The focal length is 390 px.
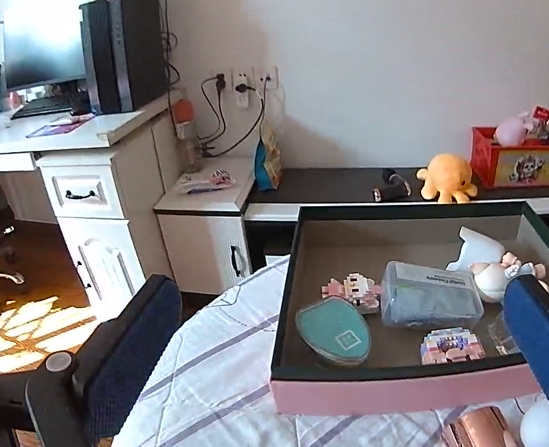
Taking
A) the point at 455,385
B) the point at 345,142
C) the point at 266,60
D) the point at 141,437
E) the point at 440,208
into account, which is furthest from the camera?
the point at 345,142

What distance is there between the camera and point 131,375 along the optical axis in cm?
8.7

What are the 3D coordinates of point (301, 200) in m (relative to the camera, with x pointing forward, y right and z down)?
(1.273, 0.087, -0.076)

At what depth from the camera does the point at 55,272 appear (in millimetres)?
1675

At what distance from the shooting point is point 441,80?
1.252 meters

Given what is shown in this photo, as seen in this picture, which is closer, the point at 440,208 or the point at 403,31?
the point at 440,208

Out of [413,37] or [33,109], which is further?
[33,109]

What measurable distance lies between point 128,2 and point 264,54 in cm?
53.1

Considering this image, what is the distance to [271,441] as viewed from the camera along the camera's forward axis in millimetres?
263

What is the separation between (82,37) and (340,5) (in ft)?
2.895

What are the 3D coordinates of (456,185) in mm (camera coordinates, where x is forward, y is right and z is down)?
(1128, 570, -110)

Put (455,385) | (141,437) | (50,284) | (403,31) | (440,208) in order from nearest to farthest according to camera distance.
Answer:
(455,385), (141,437), (440,208), (403,31), (50,284)

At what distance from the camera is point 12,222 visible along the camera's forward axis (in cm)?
146.5

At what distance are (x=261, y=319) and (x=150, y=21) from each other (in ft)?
3.844

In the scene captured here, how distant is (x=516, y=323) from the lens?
9.3 cm

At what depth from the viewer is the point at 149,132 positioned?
3.907ft

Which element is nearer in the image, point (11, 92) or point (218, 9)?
point (218, 9)

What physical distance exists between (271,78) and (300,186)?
1.334 ft

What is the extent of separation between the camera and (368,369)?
255mm

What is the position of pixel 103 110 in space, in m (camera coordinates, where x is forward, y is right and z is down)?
(1.149, -0.569, -0.340)

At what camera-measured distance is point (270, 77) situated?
1350 millimetres

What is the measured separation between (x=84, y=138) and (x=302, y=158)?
2.705 feet

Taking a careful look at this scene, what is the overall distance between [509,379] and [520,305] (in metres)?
0.208
